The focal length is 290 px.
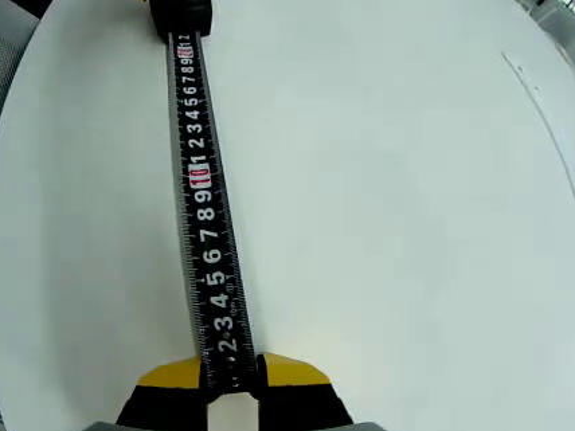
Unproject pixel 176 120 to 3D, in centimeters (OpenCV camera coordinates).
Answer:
(-5.7, -5.2, 13.7)

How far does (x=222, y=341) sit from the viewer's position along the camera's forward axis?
0.103 m

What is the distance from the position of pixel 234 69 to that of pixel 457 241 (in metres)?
0.185

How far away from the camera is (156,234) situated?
5.33 inches

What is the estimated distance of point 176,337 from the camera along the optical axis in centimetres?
12.2

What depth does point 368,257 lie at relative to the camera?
5.84 inches

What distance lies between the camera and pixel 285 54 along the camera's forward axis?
0.604ft

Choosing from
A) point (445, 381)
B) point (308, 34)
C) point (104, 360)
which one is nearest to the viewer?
point (104, 360)

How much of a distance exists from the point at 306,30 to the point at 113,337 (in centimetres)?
25.4

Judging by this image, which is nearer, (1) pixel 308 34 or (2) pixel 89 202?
(2) pixel 89 202

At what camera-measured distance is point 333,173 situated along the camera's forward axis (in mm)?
159

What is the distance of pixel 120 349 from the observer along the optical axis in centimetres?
11.5

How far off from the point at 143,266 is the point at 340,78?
6.91 inches

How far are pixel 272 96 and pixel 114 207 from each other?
0.117 meters

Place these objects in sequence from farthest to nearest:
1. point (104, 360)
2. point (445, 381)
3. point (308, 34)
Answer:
point (308, 34) > point (445, 381) > point (104, 360)

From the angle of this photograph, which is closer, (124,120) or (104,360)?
(104,360)

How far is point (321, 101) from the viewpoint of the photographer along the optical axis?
174 mm

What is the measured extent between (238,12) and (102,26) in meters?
0.129

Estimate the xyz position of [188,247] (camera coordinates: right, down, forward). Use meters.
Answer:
(-0.042, 0.014, 0.115)

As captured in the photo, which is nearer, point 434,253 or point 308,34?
point 434,253

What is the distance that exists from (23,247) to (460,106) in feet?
1.123

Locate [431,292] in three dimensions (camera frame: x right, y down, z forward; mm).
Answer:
(87, 43, 148)

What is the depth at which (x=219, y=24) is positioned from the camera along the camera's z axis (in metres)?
0.188
